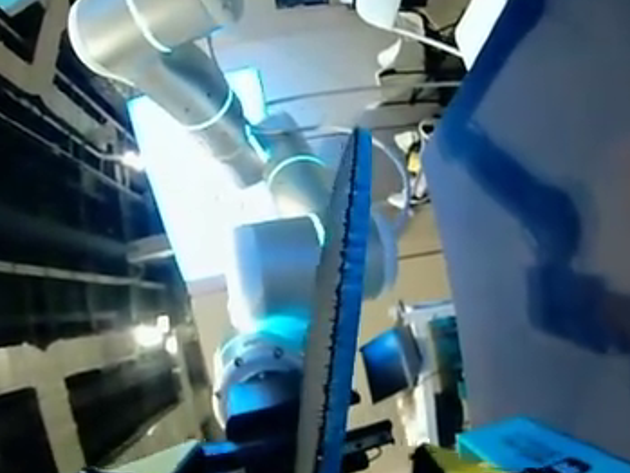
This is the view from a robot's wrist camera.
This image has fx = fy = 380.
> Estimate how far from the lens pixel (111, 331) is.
Roughly 4.28 metres.
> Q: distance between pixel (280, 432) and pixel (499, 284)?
Roughly 0.60 metres.
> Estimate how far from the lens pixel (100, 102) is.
Roughly 4.82 metres.
